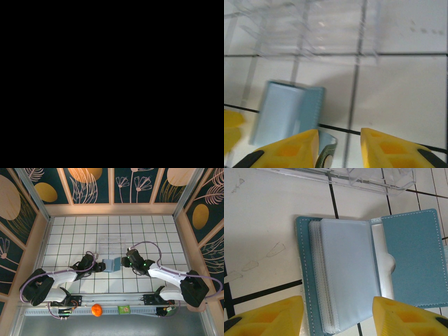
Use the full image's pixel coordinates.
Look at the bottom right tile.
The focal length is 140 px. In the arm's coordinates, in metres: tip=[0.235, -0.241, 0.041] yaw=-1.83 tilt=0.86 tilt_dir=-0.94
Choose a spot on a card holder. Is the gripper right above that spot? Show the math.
Card holder: at (347, 272)
Spot straight below the gripper: (319, 298)
Offset right in the image: about 0.022 m
Offset up in the image: about 0.021 m
Image right, in the arm's axes = (cos(yaw), sin(yaw)) = (cos(-1.83), sin(-1.83)) = (-0.256, -0.967)
Image up, in the arm's axes = (-sin(yaw), cos(yaw)) = (0.967, -0.256)
Move = offset right * image right + offset up * image up = 0.022 * (-0.256, -0.967) + 0.021 * (0.967, -0.256) = (0.015, -0.027) m
Goal = tip + move = (0.235, -0.241) + (0.015, -0.027) = (0.250, -0.268) m
Length of the move = sqrt(0.015^2 + (-0.027)^2) = 0.031 m
Lined up (within 0.02 m)? 0.031 >= 0.02, so no
